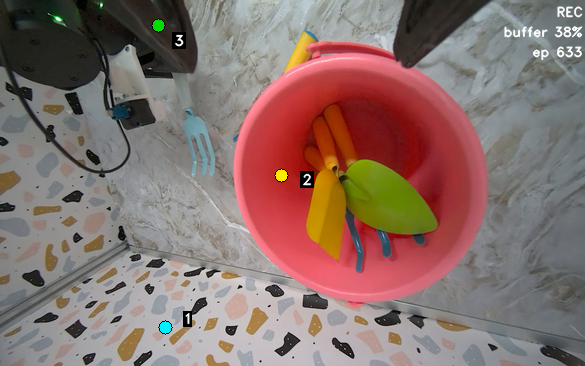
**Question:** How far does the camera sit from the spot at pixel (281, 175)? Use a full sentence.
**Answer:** The spot at pixel (281, 175) is at a depth of 28.0 cm.

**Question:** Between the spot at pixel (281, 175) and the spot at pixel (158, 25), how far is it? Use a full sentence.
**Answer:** The Euclidean distance from the spot at pixel (158, 25) to the spot at pixel (281, 175) measures 21.8 cm.

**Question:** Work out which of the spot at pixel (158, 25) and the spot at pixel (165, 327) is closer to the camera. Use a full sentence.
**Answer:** For the spot at pixel (158, 25) versus the spot at pixel (165, 327), closer to the camera is the spot at pixel (158, 25).

